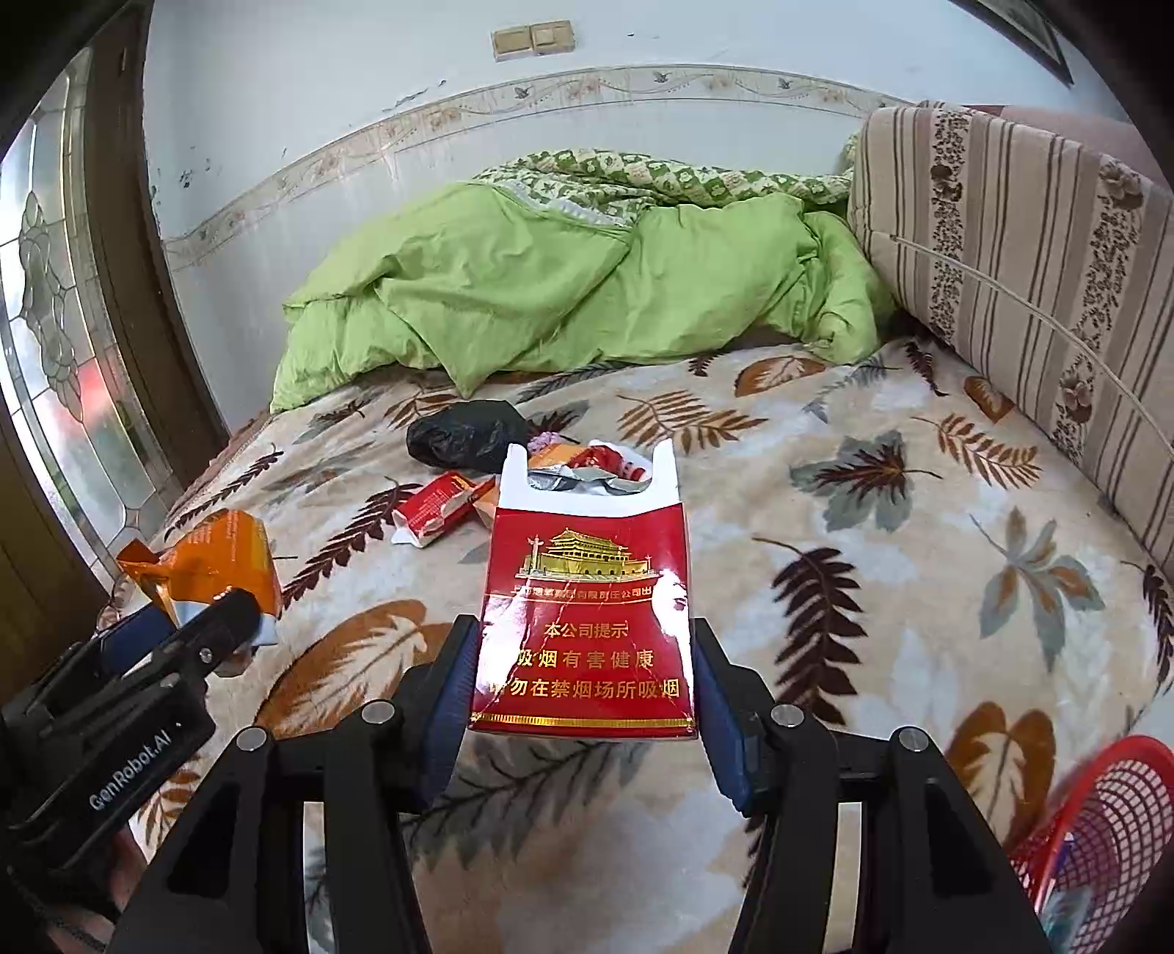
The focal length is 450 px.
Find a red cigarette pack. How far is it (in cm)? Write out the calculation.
Location: (588, 617)
Edge pixels: (483, 599), (688, 589)
Size in pixels = sqrt((688 - 483)**2 + (599 - 589)**2) = 205 px
True size ~ 5.3 cm
Depth = focal length * true size / size in pixels = 450 * 5.3 / 205 = 11.6 cm
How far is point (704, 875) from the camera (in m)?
0.141
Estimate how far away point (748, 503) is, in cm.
33.8
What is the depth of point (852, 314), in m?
0.506
